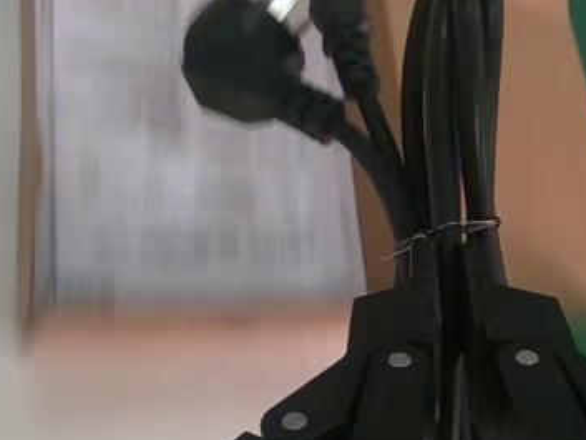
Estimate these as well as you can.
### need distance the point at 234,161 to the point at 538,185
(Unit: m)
Around 0.187 metres

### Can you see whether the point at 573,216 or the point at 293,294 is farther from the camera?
The point at 573,216

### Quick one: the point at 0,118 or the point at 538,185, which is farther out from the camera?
The point at 538,185

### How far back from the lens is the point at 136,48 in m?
Around 0.382 metres

